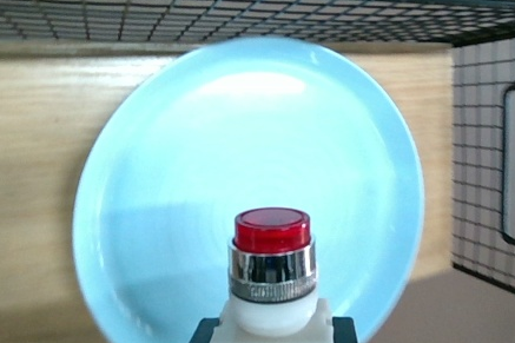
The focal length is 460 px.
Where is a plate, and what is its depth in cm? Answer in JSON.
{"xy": [261, 121], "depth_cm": 24.5}
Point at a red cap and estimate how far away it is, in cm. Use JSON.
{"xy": [266, 230], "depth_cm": 13.4}
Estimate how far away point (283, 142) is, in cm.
25.2
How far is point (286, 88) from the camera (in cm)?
24.8
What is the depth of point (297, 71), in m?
0.247
